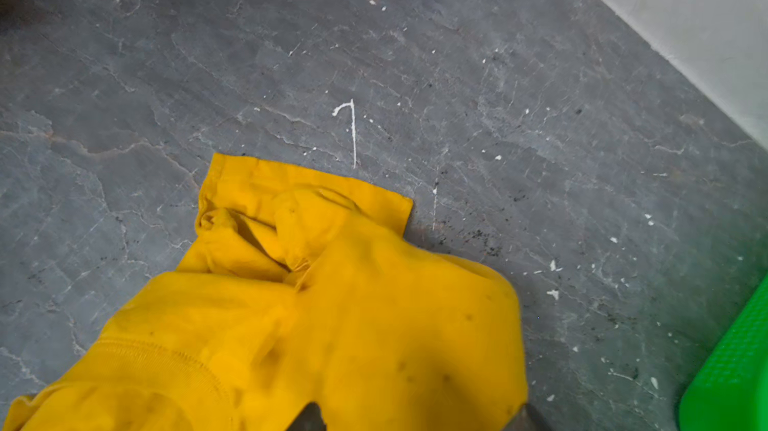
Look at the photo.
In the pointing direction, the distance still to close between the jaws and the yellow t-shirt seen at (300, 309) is 0.111 meters.
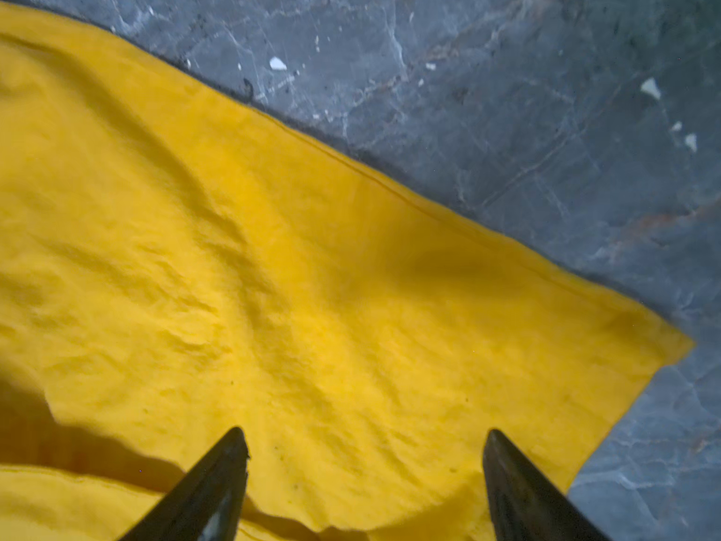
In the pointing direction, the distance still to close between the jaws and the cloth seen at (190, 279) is 0.088 meters.
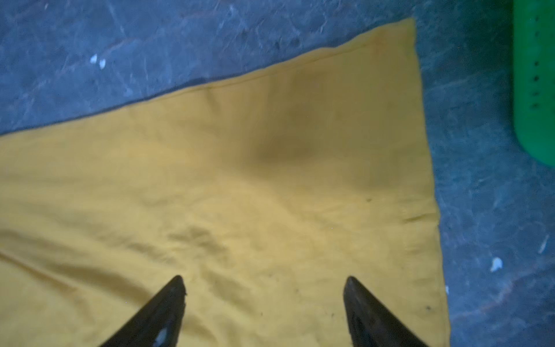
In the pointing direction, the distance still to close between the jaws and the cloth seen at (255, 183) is 0.065 meters.
